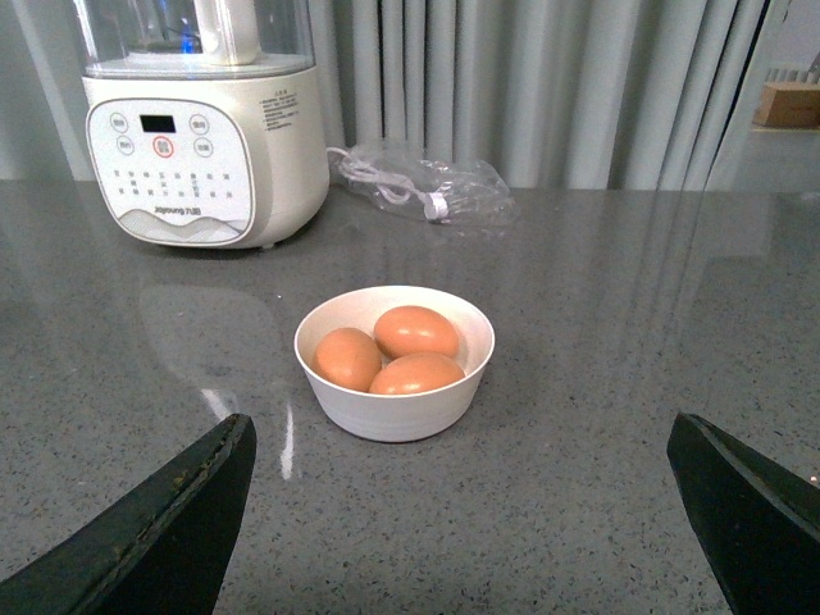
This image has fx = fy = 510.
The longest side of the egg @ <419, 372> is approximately two inches.
